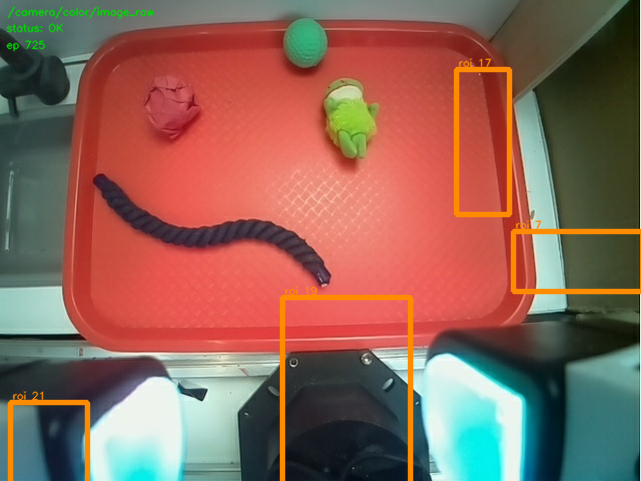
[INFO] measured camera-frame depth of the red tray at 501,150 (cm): 29.5
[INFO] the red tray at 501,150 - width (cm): 25.6
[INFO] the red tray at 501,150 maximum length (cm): 40.8
